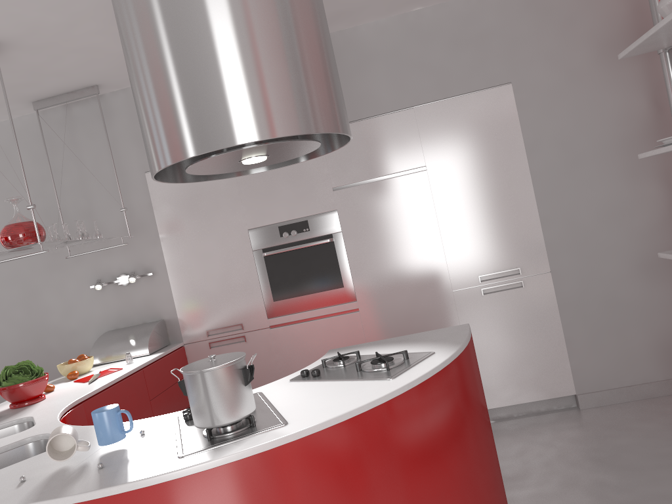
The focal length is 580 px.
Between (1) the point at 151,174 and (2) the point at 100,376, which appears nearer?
(1) the point at 151,174

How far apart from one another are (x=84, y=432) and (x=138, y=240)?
2.05 metres

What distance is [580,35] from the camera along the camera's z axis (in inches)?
136

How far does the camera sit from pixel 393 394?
1.70m

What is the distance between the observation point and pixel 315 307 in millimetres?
3751

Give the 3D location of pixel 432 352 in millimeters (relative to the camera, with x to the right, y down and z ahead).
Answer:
(339, 352, 2050)

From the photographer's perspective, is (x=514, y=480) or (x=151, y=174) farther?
(x=514, y=480)

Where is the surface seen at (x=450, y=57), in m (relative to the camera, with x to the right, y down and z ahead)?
(0.70, -1.19, 3.55)

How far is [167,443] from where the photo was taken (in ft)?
5.46

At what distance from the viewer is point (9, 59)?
299 centimetres

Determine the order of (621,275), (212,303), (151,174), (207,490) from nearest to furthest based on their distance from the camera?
(207,490)
(151,174)
(621,275)
(212,303)

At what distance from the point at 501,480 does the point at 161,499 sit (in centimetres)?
142

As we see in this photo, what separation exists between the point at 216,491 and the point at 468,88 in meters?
2.86

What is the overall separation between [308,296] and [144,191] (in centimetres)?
129

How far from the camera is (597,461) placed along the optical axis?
2.86 m

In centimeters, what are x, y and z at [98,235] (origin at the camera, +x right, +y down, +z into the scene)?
(-147, -10, 360)

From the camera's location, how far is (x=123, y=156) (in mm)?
3859

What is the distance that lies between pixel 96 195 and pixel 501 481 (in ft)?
10.0

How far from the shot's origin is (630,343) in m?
3.51

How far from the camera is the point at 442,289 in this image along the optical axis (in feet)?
11.9

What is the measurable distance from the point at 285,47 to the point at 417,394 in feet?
3.55

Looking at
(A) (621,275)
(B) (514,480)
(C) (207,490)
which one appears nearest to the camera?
(C) (207,490)
